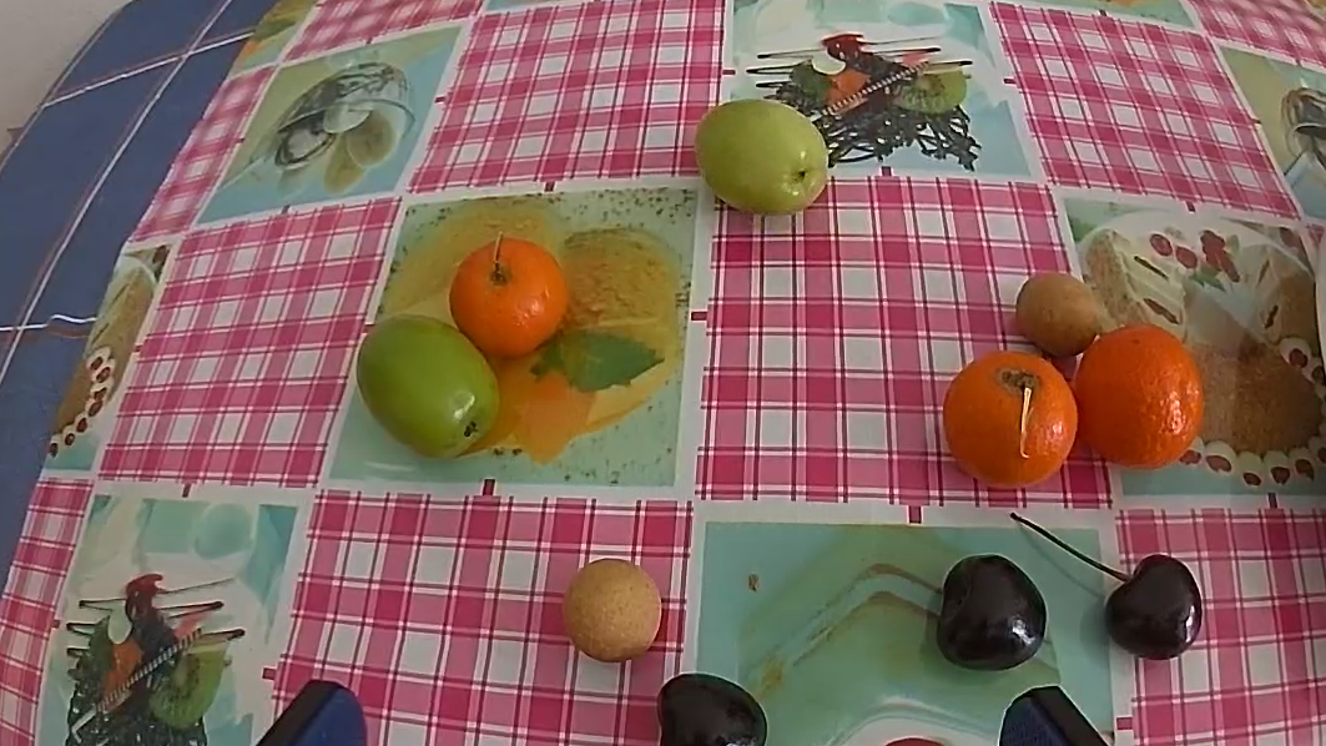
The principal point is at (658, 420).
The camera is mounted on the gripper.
so where's the untouched dark cherry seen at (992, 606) relative to the camera? x, y, z please, in meters, axes x right, y down, z forward.
(0.076, 0.035, 0.171)

